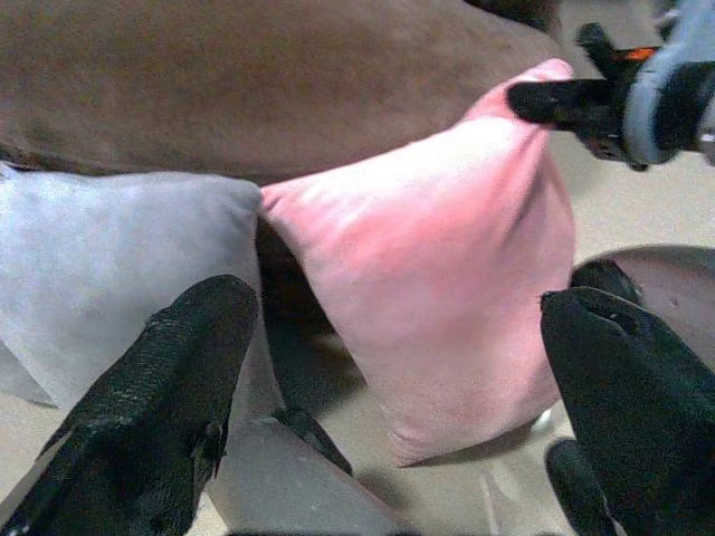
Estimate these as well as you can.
Can you see whether the point at (198, 95) or the point at (593, 316) is farther from the camera?
The point at (198, 95) is more distant.

Which of the two, the point at (657, 374) or the point at (457, 251), is further from the camera?
The point at (457, 251) is the farther one.

i need the depth for the point at (401, 309)
[centimeters]
Its depth is about 39 cm.

How far does the point at (472, 101) lie from the point of view of this shot in centimeters?
39 cm.

How far away from the viewer does the point at (658, 308) sit in centimeters?
37 cm, roughly.

Measure the point at (658, 308) to the point at (198, 95), straight line. [centimeters]
About 41 cm.

How distant is the point at (657, 374) from the point at (401, 309) in centimeters?
It comes to 32 cm.

